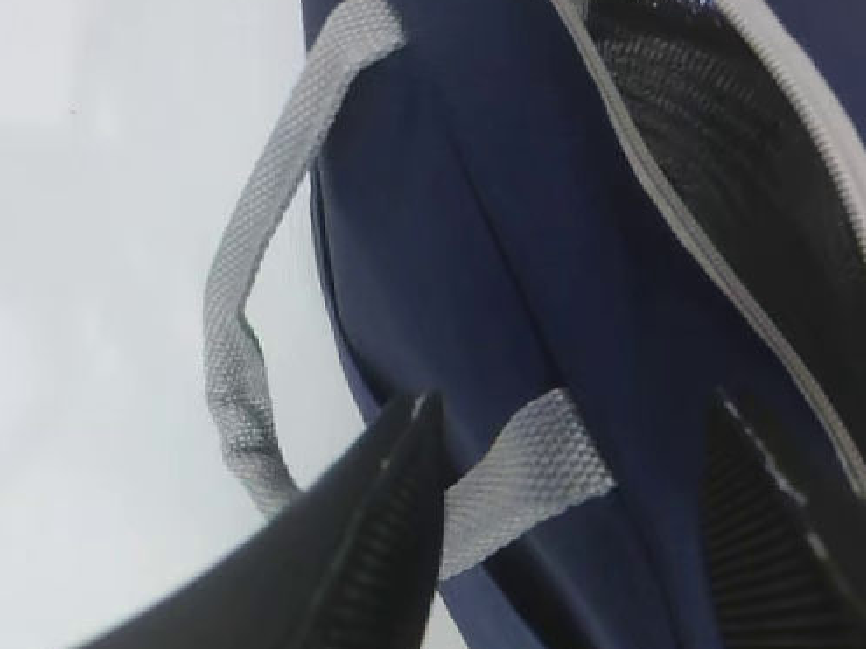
Operator: how far till the fingertips are even with the grey handle @ (522, 473)
Options: 0.4 centimetres | 0.8 centimetres | 3.0 centimetres | 1.5 centimetres
Robot: 3.0 centimetres
Operator: Which way, and how far, should the hand shift sideways to be centered on the grey handle @ (522, 473)?
Robot: Left 1.0 centimetres.
